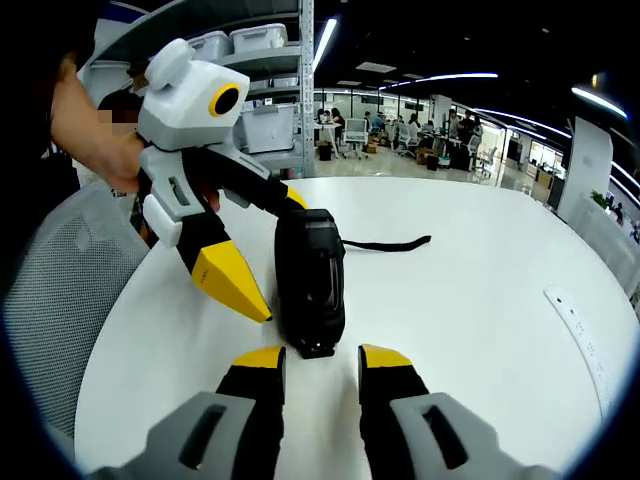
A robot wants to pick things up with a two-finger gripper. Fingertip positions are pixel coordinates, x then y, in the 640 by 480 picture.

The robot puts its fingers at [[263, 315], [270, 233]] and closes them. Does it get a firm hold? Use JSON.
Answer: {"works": false, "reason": "slips"}

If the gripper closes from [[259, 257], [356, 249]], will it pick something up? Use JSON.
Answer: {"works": true}

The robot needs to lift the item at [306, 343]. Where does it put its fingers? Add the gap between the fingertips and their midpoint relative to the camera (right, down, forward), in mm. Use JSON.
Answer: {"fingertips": [[256, 271], [362, 259]], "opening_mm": 74, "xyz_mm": [-9, 13, 144]}

